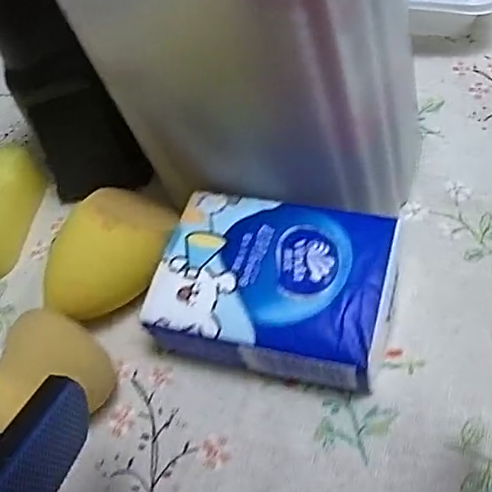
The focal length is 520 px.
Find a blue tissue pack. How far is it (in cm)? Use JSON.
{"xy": [281, 283], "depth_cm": 15.1}
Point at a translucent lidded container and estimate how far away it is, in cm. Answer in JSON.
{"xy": [247, 24], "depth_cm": 12.6}
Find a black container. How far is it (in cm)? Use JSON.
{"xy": [52, 67], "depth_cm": 18.4}
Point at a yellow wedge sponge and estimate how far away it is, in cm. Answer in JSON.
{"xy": [107, 262], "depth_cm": 16.6}
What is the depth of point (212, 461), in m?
0.147
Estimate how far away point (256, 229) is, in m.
0.165
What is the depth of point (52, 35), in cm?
17.6
